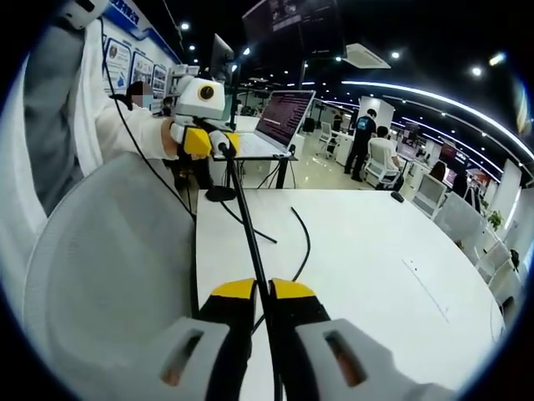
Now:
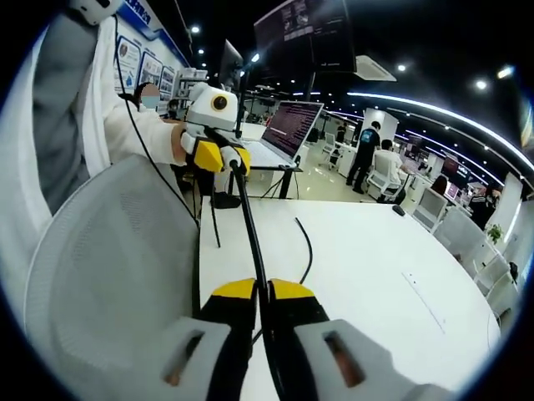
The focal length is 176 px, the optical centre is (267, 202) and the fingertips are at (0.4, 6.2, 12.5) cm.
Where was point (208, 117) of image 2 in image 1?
[196, 107]
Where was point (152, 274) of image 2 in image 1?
[148, 270]
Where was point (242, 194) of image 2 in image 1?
[236, 183]
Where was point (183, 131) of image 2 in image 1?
[172, 123]
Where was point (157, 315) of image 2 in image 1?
[155, 313]
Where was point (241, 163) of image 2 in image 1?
[230, 145]
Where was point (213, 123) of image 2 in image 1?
[201, 113]
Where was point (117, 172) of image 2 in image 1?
[109, 170]
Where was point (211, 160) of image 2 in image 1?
[200, 144]
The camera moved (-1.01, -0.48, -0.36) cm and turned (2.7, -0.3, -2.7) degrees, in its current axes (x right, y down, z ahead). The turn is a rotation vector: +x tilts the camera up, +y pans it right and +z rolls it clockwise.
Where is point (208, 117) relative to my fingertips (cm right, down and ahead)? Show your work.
In image 1: (196, 107)
Lens distortion: too large to triangulate
Depth ≈ 23.0 cm
Right of the camera ≈ -8.8 cm
Down from the camera ≈ -12.6 cm
Offset = (right, down, depth) - fingertips = (-8.8, -12.6, 23.0) - (0.4, 6.2, 12.5) = (-9.2, -18.8, 10.5) cm
Would the fingertips close on that exact spot? no
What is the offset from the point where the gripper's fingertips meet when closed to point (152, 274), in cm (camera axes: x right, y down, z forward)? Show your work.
In image 1: (148, 270)
Lens distortion: too large to triangulate
Depth ≈ 21.1 cm
Right of the camera ≈ -17.6 cm
Down from the camera ≈ 11.0 cm
Offset = (right, down, depth) - fingertips = (-17.6, 11.0, 21.1) - (0.4, 6.2, 12.5) = (-18.0, 4.8, 8.6) cm
Would the fingertips close on that exact spot? no
